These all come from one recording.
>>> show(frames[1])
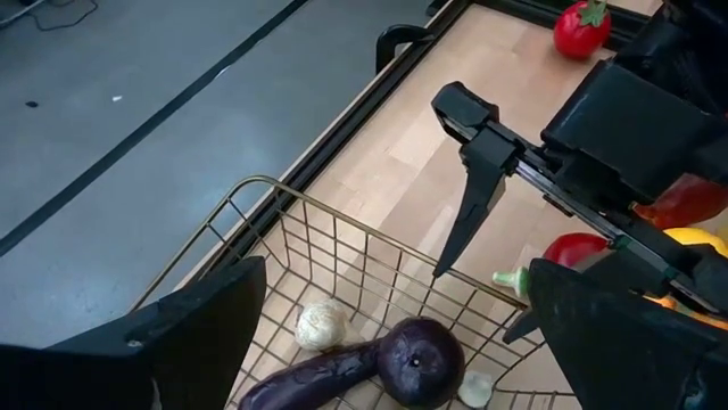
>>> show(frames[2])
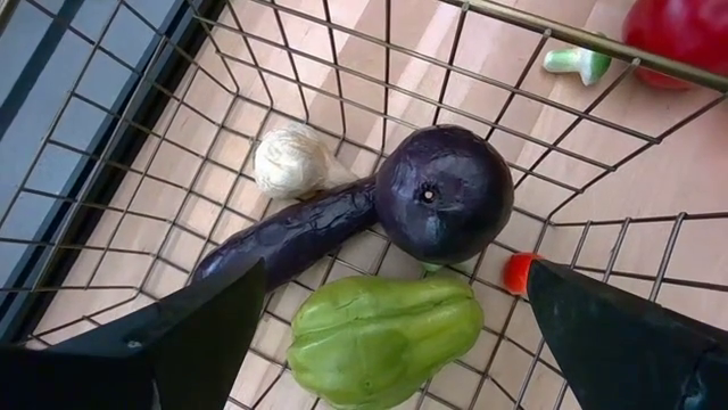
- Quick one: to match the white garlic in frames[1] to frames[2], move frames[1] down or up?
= up
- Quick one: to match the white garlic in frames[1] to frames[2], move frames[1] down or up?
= up
